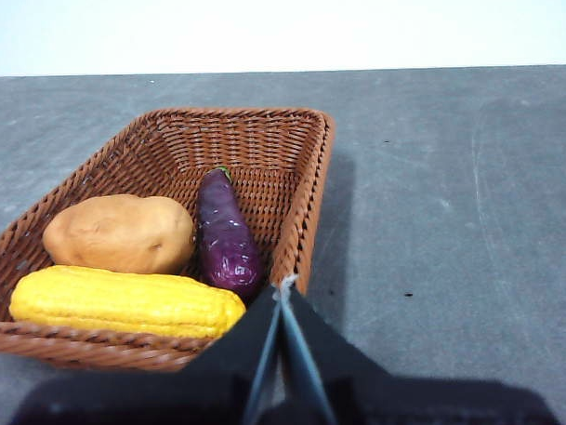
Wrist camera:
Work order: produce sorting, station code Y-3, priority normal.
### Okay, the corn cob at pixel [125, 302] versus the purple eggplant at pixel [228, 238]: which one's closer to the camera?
the corn cob

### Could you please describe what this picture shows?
A brown woven basket holding what look like a potato, a corn cob and an eggplant sits on a dark grey surface, with a dark gripper at the bottom of the view.

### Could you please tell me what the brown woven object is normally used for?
Holding or carrying items

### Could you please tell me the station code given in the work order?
Y-3

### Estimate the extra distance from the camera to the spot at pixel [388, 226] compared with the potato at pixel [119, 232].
10.1 centimeters

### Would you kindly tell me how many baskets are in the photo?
There is one basket.

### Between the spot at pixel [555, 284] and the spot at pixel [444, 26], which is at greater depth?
the spot at pixel [444, 26]

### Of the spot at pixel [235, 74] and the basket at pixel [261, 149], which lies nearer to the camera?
the basket at pixel [261, 149]

